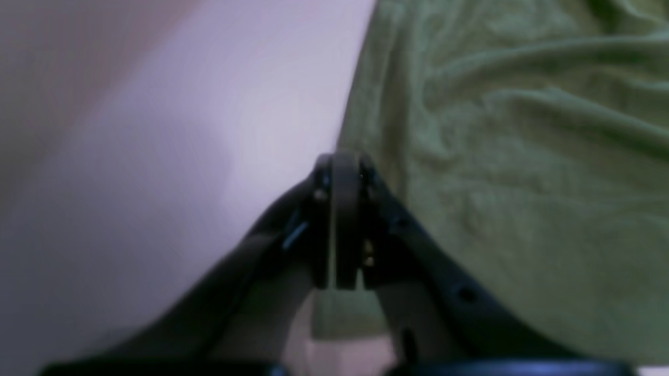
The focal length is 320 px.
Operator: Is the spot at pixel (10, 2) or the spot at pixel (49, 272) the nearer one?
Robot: The spot at pixel (49, 272).
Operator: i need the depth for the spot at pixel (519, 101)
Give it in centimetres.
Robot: Around 18.2 cm.
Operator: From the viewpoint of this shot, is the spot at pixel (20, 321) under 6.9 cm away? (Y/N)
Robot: N.
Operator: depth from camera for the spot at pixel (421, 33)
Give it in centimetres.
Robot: Around 19.6 cm.
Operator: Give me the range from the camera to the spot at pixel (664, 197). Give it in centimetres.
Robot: Around 16.9 cm.
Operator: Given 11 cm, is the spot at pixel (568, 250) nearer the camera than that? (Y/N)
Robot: N.
